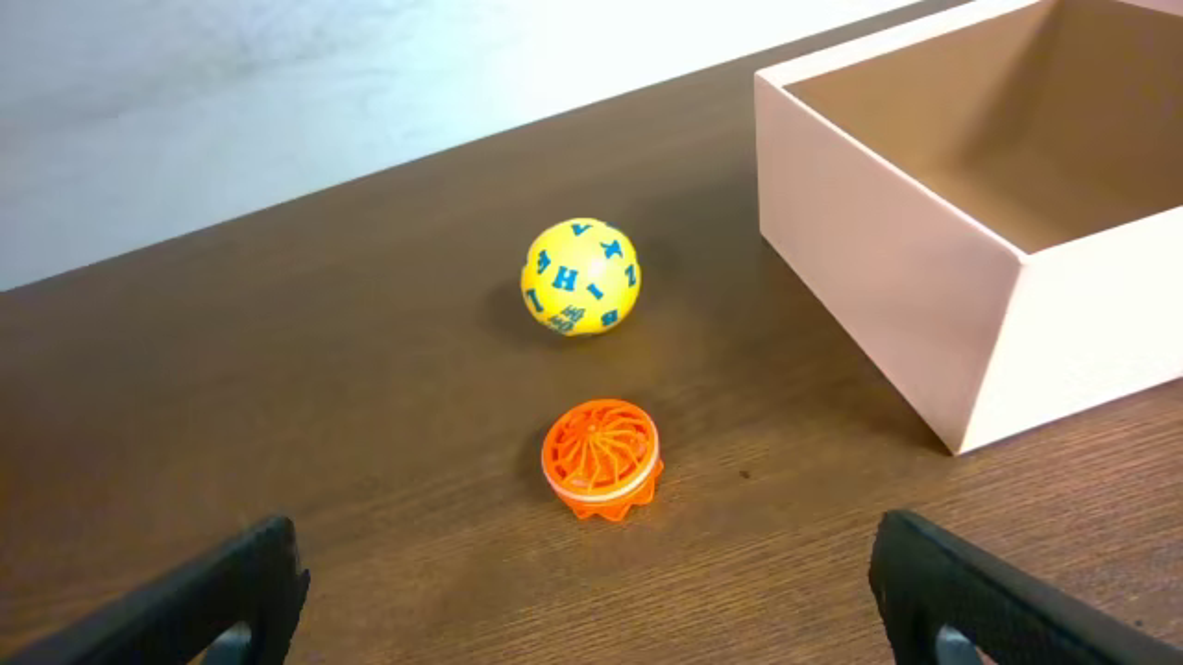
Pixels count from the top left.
Prompt: When a scanner sweeps this picture from top to bottom, does it reach the orange disc later than the yellow letter ball?
Response: Yes.

Prompt: With y measured downward from the top of the image, whose center has the lower y number, the orange disc or the yellow letter ball?
Response: The yellow letter ball.

